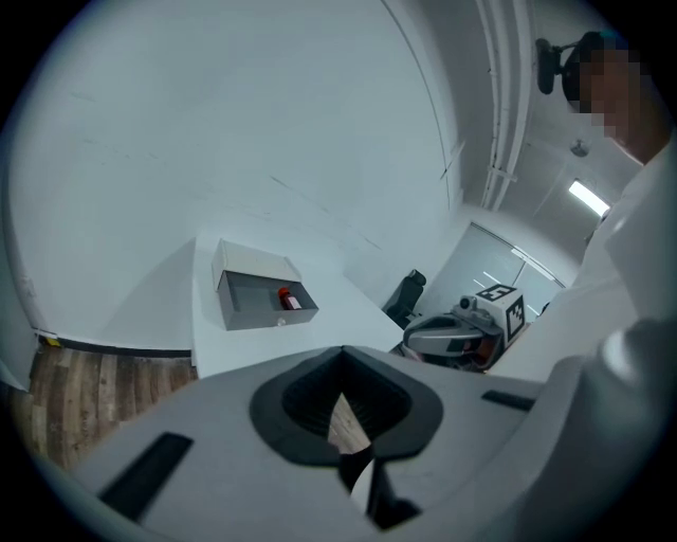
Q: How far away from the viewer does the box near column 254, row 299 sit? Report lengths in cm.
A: 36.8 cm
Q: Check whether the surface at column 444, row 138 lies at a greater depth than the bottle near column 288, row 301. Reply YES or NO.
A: YES
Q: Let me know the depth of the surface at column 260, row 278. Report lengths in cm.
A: 37.2 cm
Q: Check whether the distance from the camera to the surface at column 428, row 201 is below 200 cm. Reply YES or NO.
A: YES
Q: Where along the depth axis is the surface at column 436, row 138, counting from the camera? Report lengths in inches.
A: 32.3 in
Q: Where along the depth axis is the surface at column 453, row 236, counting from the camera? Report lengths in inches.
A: 78.9 in
